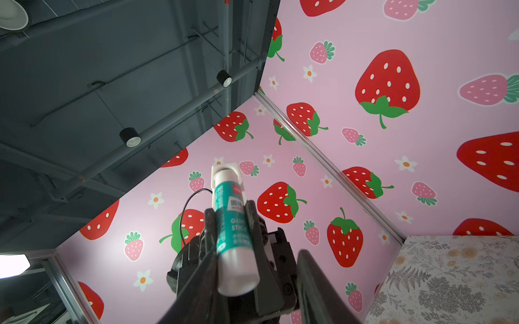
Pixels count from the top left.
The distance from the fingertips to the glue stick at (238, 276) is 1.4 cm.
